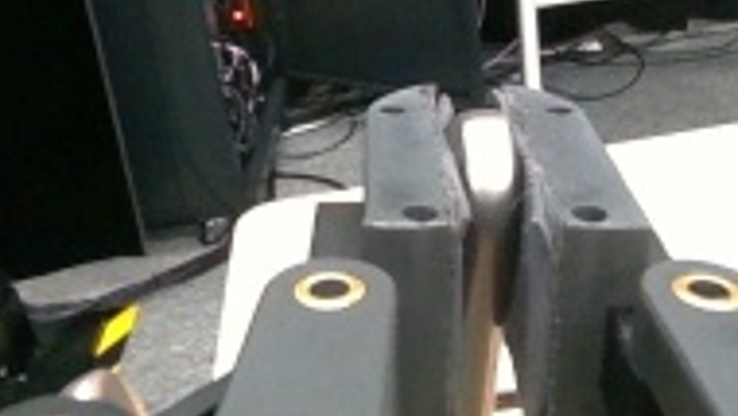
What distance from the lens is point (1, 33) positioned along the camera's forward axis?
124.0 centimetres

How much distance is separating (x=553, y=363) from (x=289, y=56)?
6.736 ft

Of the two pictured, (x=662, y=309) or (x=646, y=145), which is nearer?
(x=662, y=309)

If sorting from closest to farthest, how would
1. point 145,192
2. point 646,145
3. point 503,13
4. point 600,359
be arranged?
point 600,359, point 646,145, point 145,192, point 503,13

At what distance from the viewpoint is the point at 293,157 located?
196.4cm

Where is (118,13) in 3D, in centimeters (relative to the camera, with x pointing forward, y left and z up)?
(141.6, 42.6, 33.1)

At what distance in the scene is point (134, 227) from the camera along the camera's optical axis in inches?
56.63

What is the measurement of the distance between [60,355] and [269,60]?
0.878 metres

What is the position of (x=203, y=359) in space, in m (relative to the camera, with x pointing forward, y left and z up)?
(1.393, 0.263, -0.239)

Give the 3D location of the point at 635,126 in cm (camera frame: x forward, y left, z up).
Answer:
(185.0, -59.1, 18.2)

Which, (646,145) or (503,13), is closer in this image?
(646,145)

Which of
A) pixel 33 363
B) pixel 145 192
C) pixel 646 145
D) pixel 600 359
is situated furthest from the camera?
pixel 145 192

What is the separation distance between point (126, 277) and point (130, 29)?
0.455 m

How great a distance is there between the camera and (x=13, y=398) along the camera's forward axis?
1.361 metres

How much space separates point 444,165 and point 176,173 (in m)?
1.544

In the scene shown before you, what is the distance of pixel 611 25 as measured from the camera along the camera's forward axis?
224.3 centimetres

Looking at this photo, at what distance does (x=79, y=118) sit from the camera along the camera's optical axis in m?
1.326

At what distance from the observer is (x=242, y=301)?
506mm

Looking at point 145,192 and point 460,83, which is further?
point 460,83

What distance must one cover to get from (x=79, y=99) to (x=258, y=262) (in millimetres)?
885

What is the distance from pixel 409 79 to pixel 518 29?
0.912 ft

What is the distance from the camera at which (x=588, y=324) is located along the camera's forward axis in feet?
0.265

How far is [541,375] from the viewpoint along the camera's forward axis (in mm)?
84
